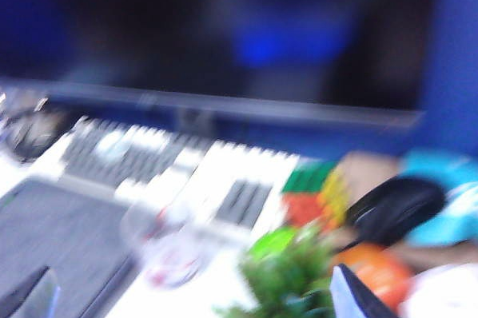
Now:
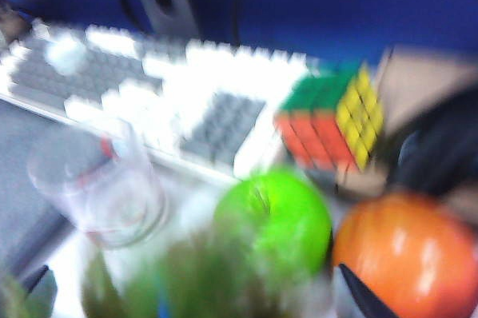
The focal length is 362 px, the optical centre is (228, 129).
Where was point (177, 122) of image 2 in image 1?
[208, 199]
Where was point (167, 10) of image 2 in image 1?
[193, 122]
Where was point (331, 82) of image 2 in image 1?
[315, 175]
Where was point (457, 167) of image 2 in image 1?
[391, 227]
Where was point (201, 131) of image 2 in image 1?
[227, 206]
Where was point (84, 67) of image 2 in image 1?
[129, 158]
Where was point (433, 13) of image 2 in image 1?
[373, 133]
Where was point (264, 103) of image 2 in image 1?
[270, 188]
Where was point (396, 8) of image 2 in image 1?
[350, 128]
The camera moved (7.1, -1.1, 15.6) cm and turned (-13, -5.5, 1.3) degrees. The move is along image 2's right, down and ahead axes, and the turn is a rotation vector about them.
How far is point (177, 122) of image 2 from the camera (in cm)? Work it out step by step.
In image 1: (208, 199)
Lens distortion: small
Without the rotation = (208, 199) rotated by (13, 5.5, -1.3) degrees = (244, 116)
Shift in x = 244 - 177 = 67 px
Pixels from centre = 244 - 228 = 16 px
Depth = (focal length · move right - pixels from centre · move ahead) / shift = (362 · 7.1 - 16 · 15.6) / 67 = (2570.2 - 249.6) / 67 = 2320.6 / 67 = 34.6 cm
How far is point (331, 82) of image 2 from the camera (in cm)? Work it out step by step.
In image 1: (315, 175)
Lens distortion: small
Without the rotation = (315, 175) rotated by (13, 5.5, -1.3) degrees = (353, 90)
Shift in x = 353 - 331 = 22 px
Pixels from centre = 353 - 228 = 125 px
Depth = (focal length · move right - pixels from centre · move ahead) / shift = (362 · 7.1 - 125 · 15.6) / 22 = (2570.2 - 1950) / 22 = 620.2 / 22 = 28.2 cm
